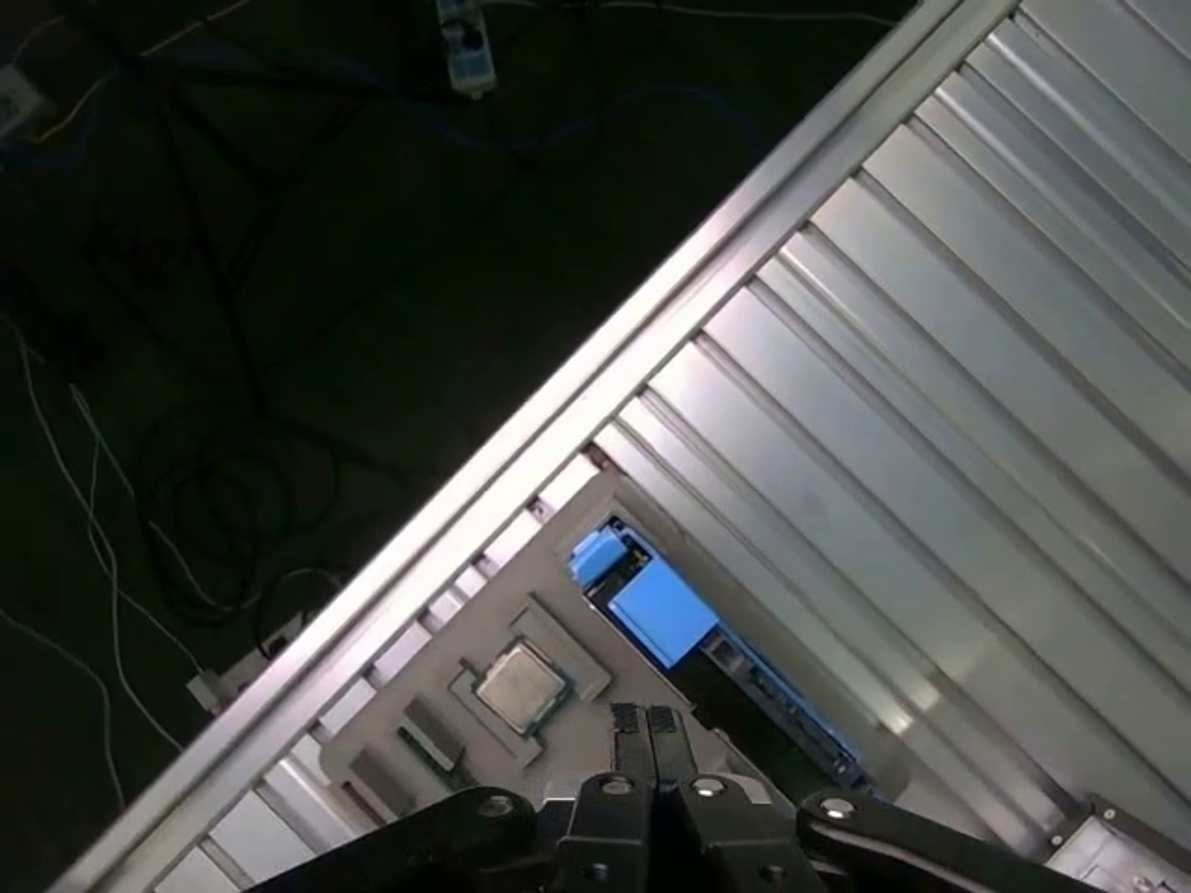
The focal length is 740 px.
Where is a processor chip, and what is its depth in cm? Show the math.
Pixel: (518, 687)
Edge pixels: (493, 662), (548, 712)
Span in the image = √((548 - 493)² + (712 - 662)²) = 74 px
True span ≈ 3.6 cm
Depth = focal length · true span / span in the image = 740 · 3.6 / 74 = 36.0 cm
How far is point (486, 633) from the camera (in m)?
0.36
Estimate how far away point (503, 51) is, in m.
1.23
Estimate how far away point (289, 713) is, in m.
0.37
